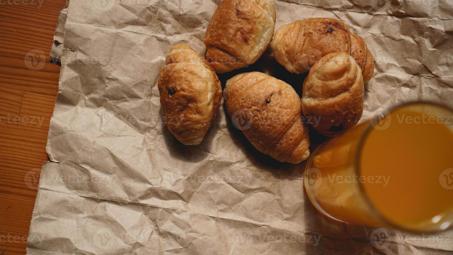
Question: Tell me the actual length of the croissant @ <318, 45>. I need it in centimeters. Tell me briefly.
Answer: I make the croissant @ <318, 45> about 8.0 centimeters.

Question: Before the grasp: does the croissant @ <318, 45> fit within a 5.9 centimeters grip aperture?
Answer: Yes.

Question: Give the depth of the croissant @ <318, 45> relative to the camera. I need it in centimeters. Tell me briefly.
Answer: Looks like 29.2 centimeters.

